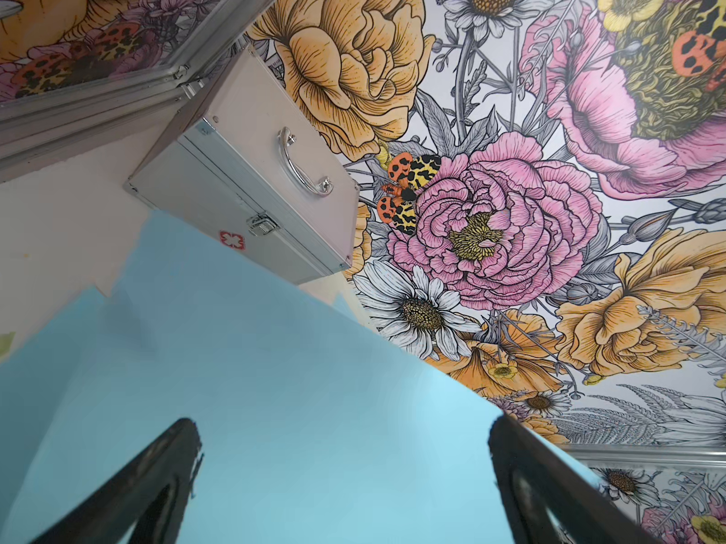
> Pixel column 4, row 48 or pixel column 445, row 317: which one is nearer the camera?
Should be pixel column 4, row 48.
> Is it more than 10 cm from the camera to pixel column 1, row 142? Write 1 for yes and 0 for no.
1
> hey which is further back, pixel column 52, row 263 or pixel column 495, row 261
Farther: pixel column 495, row 261
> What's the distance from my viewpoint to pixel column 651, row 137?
Maybe 43.3 cm.
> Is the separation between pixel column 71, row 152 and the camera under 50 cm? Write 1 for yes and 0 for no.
1
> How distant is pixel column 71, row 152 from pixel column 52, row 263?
Estimated: 11.9 cm.
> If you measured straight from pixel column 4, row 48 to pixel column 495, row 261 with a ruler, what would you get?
Approximately 67.9 cm.
